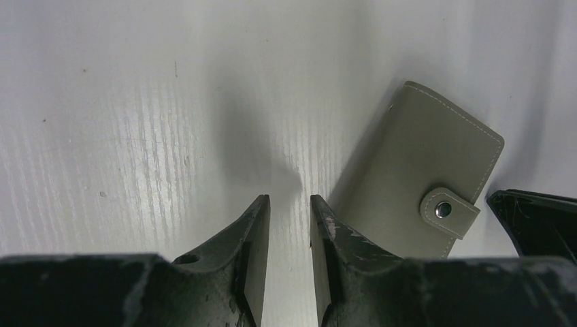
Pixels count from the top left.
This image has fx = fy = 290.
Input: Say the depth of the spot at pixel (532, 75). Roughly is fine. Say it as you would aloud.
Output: one hundred eighty-two millimetres
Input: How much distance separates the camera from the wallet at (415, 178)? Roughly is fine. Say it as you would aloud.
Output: one hundred fifty-eight millimetres
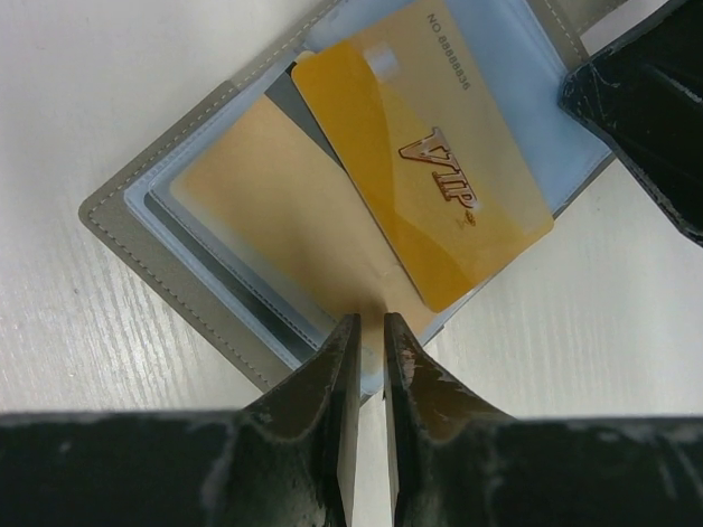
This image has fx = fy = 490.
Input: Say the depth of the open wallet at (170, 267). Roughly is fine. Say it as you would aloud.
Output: one hundred forty-five millimetres
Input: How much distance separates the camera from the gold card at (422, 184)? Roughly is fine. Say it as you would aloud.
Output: one hundred forty-nine millimetres
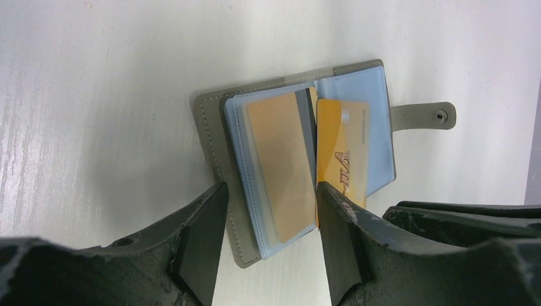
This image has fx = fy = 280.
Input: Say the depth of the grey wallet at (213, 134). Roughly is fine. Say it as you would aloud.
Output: one hundred fifty-three millimetres
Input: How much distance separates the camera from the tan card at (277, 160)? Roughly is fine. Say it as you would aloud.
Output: one hundred sixty-five millimetres
